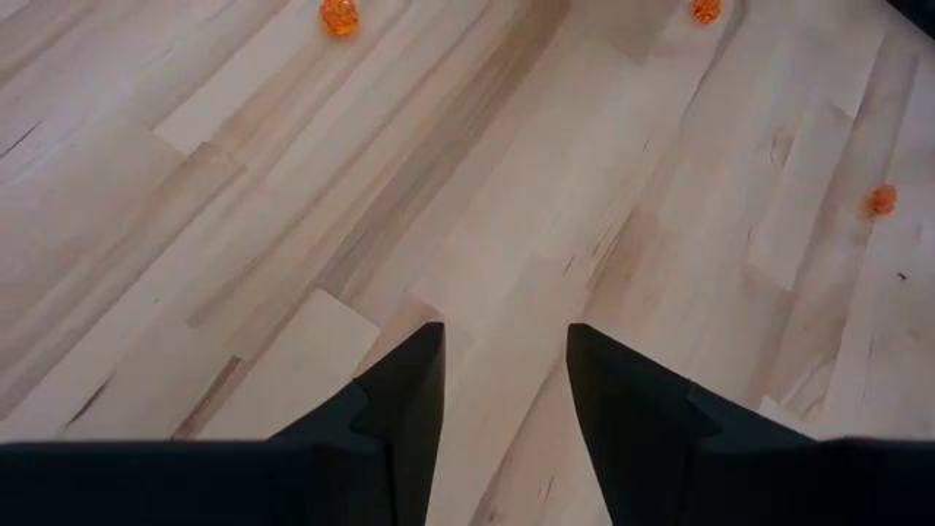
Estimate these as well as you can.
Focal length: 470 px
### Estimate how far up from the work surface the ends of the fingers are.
15.5 cm

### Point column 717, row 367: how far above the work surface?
0.0 cm

